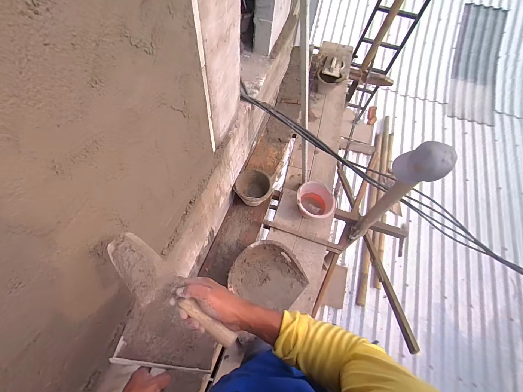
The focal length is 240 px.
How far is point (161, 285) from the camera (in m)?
0.434
